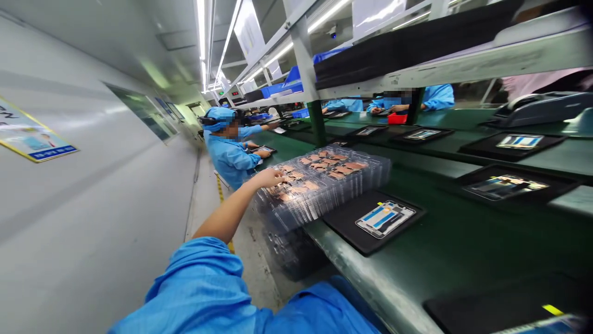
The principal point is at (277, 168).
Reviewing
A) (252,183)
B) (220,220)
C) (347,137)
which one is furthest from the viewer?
(347,137)

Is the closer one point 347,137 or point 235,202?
point 235,202

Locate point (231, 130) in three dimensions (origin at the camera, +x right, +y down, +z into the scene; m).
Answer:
(-0.285, -0.309, 0.915)

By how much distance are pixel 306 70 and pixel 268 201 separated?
2.103ft

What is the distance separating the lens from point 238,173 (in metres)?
1.06

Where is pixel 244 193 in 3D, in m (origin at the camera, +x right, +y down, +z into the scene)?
(-0.091, 0.091, 0.398)

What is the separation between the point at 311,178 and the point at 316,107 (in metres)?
0.41

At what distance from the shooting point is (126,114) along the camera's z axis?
76.15 inches

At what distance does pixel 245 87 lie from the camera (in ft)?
11.38

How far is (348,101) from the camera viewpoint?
1.76 metres

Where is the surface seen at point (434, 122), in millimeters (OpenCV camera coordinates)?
(1265, -484, 1189)

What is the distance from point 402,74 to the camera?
33.0cm

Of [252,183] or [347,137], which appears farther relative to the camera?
[347,137]

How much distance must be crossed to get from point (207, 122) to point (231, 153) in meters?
0.28

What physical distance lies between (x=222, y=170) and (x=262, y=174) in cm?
66.2

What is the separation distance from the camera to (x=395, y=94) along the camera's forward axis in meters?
1.16

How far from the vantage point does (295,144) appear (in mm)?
1376

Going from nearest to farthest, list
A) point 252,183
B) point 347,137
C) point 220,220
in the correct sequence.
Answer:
point 220,220 → point 252,183 → point 347,137

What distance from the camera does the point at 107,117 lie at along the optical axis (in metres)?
1.46

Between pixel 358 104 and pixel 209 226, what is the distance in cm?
226.2

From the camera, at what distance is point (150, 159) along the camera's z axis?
6.021ft

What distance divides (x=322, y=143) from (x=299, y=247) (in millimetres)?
761
